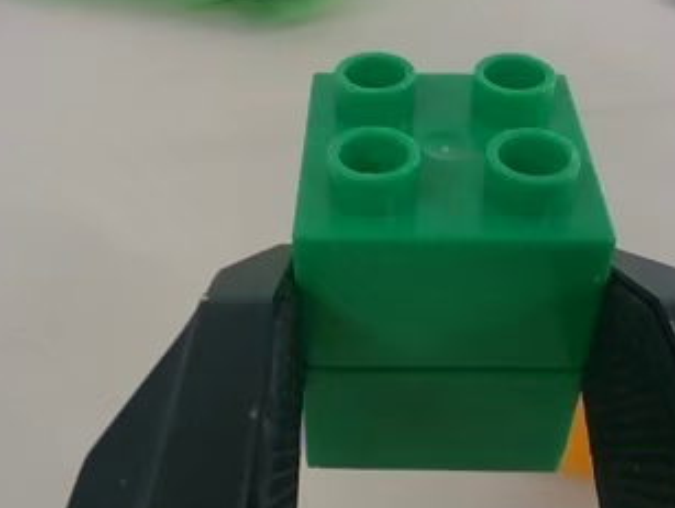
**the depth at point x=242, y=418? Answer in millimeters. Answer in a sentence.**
The camera sees point x=242, y=418 at a depth of 66 mm.

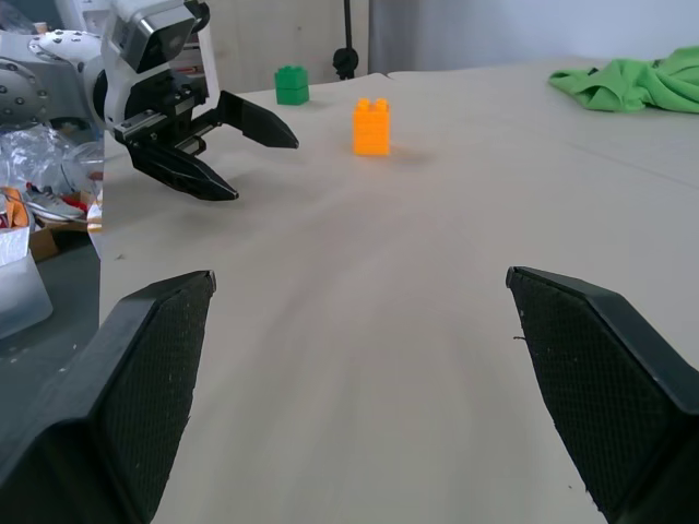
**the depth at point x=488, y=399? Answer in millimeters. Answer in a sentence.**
The camera sees point x=488, y=399 at a depth of 163 mm.

